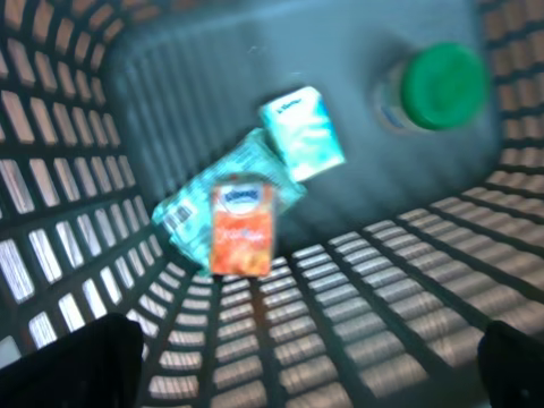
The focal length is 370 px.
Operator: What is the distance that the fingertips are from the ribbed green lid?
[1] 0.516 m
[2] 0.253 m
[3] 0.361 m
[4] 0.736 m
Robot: 2
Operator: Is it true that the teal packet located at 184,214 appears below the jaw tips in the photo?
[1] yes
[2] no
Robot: 2
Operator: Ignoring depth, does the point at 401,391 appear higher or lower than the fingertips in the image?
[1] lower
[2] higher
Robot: 1
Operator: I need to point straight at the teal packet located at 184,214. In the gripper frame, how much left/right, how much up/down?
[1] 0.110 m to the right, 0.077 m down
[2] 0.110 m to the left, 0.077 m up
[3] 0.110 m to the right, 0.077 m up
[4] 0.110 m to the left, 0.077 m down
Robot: 4
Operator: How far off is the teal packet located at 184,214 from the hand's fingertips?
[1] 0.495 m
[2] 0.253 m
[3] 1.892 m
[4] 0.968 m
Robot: 2
